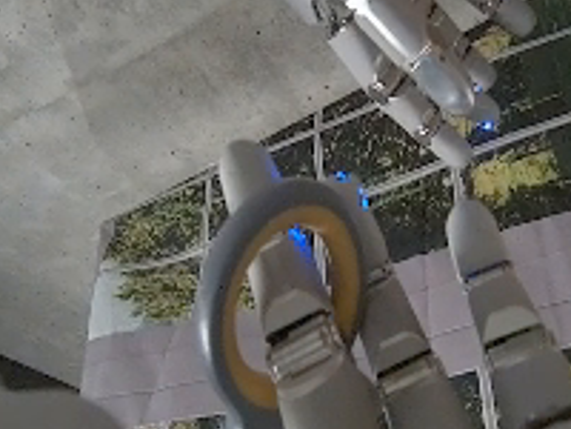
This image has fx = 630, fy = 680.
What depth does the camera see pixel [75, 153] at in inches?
45.9 inches
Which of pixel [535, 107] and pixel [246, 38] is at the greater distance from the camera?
pixel [246, 38]
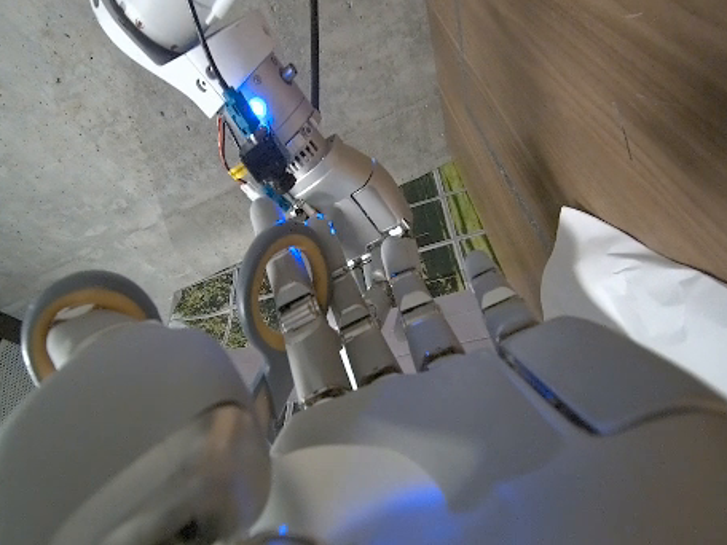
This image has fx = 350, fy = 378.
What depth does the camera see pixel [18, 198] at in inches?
33.3 inches
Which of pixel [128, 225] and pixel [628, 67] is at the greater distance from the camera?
pixel [128, 225]
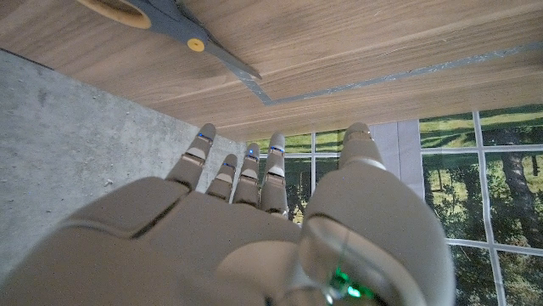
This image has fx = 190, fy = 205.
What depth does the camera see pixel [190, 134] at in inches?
18.4 inches
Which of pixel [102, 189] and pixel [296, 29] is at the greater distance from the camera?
pixel [102, 189]
